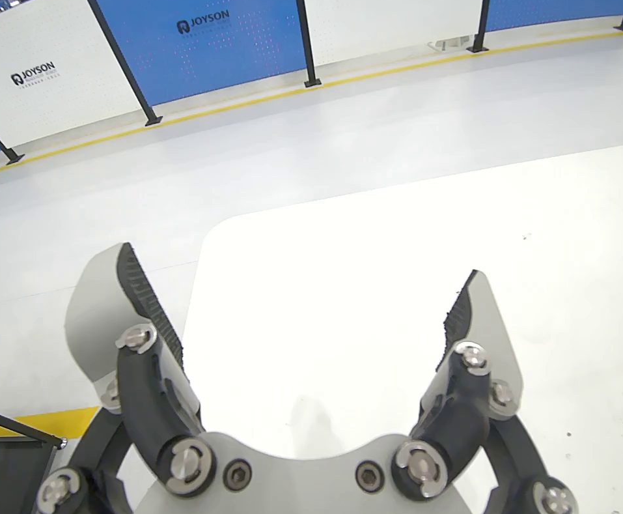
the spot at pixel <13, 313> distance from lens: 132.5 cm
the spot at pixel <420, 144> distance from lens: 170.0 cm
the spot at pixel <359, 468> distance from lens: 6.0 cm
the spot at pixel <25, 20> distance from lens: 198.5 cm
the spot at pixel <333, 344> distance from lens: 29.3 cm
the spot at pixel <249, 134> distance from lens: 211.2 cm
